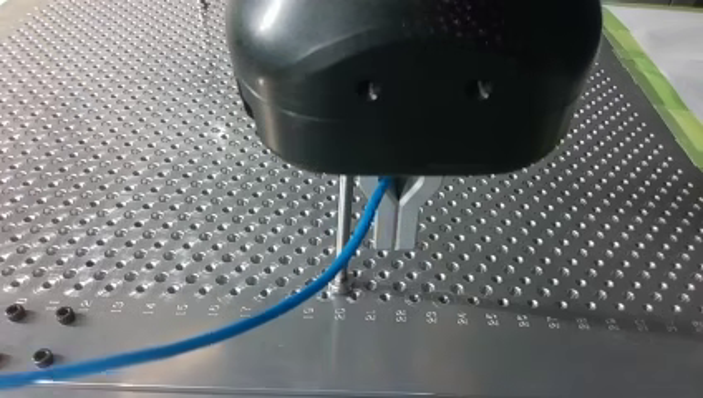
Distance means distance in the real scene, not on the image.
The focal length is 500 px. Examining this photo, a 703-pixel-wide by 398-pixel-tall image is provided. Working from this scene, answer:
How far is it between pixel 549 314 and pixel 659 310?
0.078m

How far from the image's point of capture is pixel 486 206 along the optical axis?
1.356 feet

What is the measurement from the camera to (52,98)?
0.493m

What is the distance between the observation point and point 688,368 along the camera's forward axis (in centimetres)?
31.1

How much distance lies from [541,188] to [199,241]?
11.21 inches

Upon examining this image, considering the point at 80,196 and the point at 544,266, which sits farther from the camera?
the point at 80,196

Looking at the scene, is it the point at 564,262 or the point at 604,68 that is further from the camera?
the point at 604,68

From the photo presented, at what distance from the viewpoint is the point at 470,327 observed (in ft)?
1.062

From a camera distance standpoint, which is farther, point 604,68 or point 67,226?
point 604,68

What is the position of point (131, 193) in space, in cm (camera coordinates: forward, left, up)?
(39.8, 17.7, 1.7)

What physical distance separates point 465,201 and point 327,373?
0.634ft

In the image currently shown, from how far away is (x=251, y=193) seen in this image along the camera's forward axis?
0.407m

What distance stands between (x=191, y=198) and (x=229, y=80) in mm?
193

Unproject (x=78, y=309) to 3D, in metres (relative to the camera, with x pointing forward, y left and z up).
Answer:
(0.316, 0.174, -0.059)

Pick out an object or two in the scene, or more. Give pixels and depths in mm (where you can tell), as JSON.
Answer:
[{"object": "blue cable", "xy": [252, 322]}, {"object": "thin post", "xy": [342, 224], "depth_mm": 303}]

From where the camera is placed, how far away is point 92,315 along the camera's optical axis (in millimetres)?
313

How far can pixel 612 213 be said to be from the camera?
0.418 metres

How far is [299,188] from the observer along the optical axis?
0.417 meters
